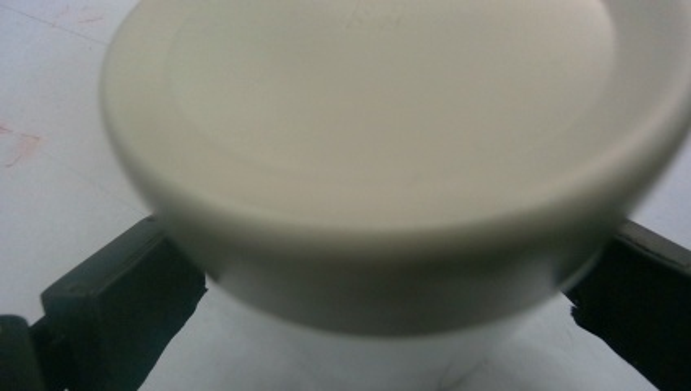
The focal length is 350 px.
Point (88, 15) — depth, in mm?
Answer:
Point (88, 15) has a depth from the camera of 301 millimeters.
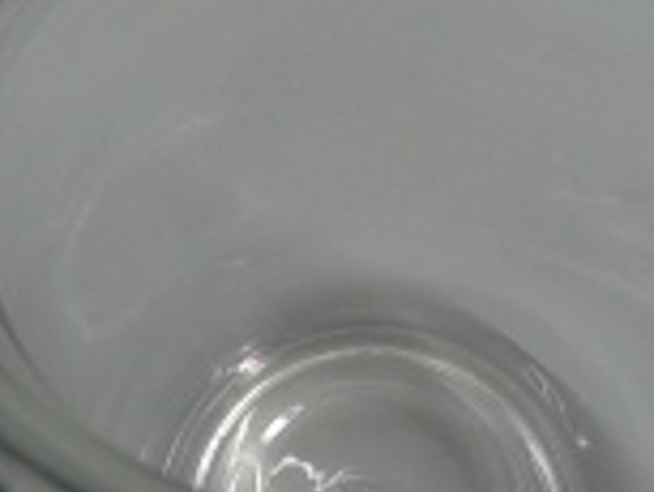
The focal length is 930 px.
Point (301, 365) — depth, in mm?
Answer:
Point (301, 365) has a depth from the camera of 156 millimeters.
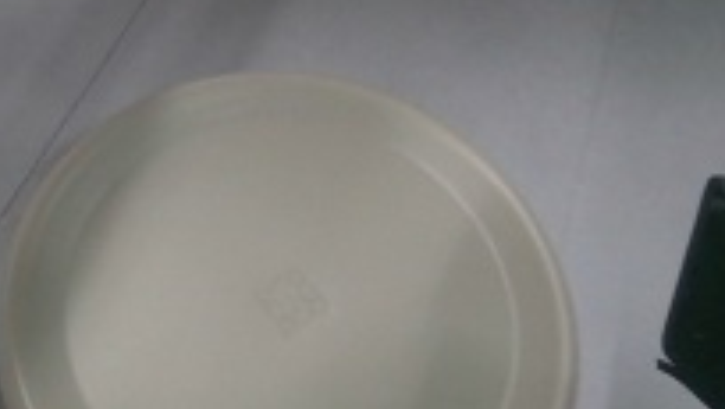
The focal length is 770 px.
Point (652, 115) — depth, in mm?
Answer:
Point (652, 115) has a depth from the camera of 170 millimeters.
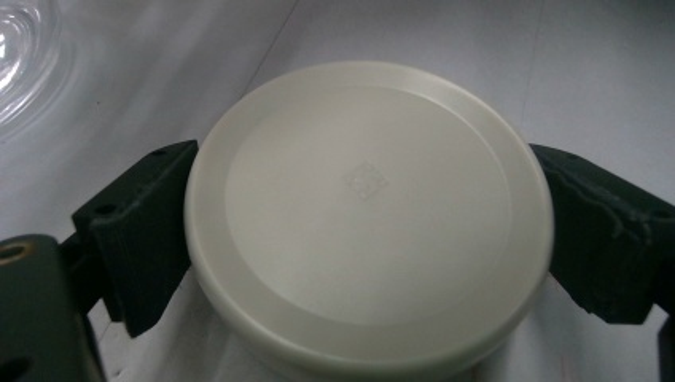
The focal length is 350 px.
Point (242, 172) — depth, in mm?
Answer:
Point (242, 172) has a depth from the camera of 83 millimeters.
